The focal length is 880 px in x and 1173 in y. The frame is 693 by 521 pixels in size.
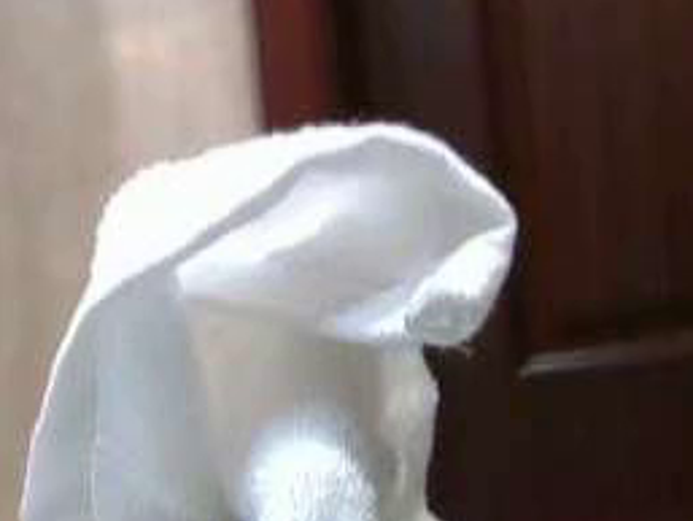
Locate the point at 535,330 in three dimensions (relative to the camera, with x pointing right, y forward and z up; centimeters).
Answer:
(18.2, 88.4, -5.0)

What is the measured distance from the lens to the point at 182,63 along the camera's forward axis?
3.030ft

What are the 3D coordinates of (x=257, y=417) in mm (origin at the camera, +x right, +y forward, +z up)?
(-20, 194, -26)

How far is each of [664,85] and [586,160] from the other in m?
0.08

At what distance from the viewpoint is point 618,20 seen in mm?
859

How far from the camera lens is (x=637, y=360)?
85.2 centimetres

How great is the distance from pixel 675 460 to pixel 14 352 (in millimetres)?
681

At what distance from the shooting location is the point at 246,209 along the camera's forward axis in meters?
0.19

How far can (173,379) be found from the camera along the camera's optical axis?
0.19m

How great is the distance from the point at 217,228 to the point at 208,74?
74.4cm

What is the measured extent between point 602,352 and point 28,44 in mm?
675

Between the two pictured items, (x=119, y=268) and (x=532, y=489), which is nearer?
(x=119, y=268)

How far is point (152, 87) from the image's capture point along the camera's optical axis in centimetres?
93.7

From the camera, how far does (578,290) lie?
871 mm

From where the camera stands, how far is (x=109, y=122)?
955 mm

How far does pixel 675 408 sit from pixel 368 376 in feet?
2.33

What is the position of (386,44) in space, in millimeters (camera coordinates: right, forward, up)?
(40, 931, 170)

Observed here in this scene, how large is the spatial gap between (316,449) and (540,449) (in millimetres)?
725

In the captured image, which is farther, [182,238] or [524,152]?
[524,152]

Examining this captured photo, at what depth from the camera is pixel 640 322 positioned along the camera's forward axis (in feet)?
2.79
